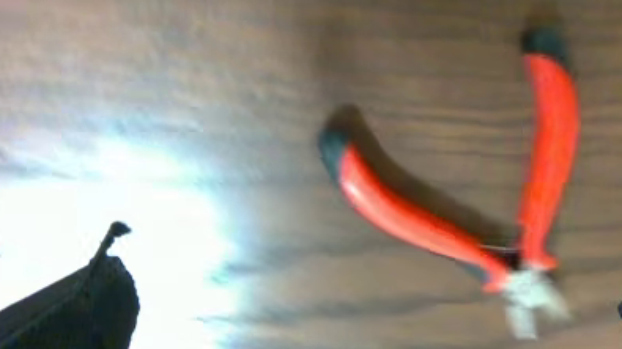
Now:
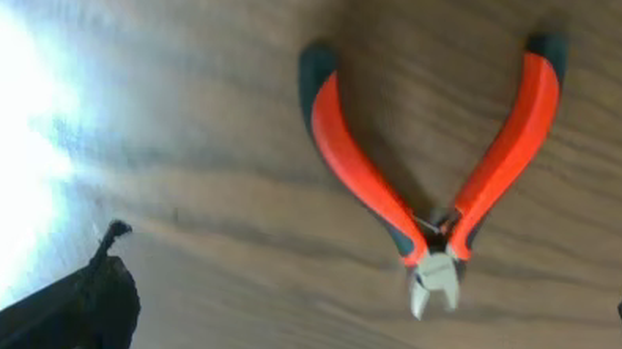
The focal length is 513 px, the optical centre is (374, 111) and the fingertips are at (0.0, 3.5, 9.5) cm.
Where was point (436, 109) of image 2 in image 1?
[465, 137]
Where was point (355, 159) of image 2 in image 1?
[397, 210]
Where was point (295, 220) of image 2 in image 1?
[376, 284]
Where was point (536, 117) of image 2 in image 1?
[556, 109]
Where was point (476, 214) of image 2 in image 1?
[543, 220]
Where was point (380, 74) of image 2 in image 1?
[396, 127]
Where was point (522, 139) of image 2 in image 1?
[552, 134]
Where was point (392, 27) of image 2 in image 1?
[390, 83]
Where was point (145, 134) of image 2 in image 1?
[216, 253]
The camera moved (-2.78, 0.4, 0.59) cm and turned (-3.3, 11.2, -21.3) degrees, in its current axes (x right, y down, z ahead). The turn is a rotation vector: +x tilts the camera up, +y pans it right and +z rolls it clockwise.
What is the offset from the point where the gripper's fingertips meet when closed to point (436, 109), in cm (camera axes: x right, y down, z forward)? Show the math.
Same point in image 1: (465, 137)
Lens distortion: small
Without the rotation = (465, 137) rotated by (3.3, -11.2, 21.3) degrees = (356, 120)
Parallax in x = 356 − 436 = -80 px
Pixels from centre = 356 − 374 = -18 px
Depth = (focal length × move right − pixels from centre × move ahead) ÷ parallax = (513 × (-2.78) − (-18) × 0.59) ÷ (-80) = (-1426.14 − (-10.62)) ÷ (-80) = -1415.52 ÷ (-80) = 17.7 cm
Right of the camera = (x − centre x) × depth ÷ focal length = (436 − 374) × 17.7 ÷ 513 = 2.1 cm
Down from the camera = (y − centre y) × depth ÷ focal length = (109 − 111) × 17.7 ÷ 513 = -0.1 cm
From the fingertips = (right, down, depth) − fingertips = (2.1, -0.1, 17.7) − (0.0, 3.5, 9.5) = (2.1, -3.6, 8.2) cm
Between the fingers? no
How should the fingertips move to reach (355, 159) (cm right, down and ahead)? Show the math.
Same point in image 1: (397, 210)
Lens distortion: small
Without the rotation = (397, 210) rotated by (3.3, -11.2, 21.3) degrees = (266, 165)
Parallax in x = 266 − 355 = -89 px
Pixels from centre = 266 − 374 = -108 px
Depth = (focal length × move right − pixels from centre × move ahead) ÷ parallax = (513 × (-2.78) − (-108) × 0.59) ÷ (-89) = (-1426.14 − (-63.72)) ÷ (-89) = -1362.42 ÷ (-89) = 15.3 cm
Right of the camera = (x − centre x) × depth ÷ focal length = (355 − 374) × 15.3 ÷ 513 = -0.6 cm
Down from the camera = (y − centre y) × depth ÷ focal length = (159 − 111) × 15.3 ÷ 513 = 1.4 cm
From the fingertips = (right, down, depth) − fingertips = (-0.6, 1.4, 15.3) − (0.0, 3.5, 9.5) = (-0.6, -2.1, 5.8) cm
Between the fingers? no
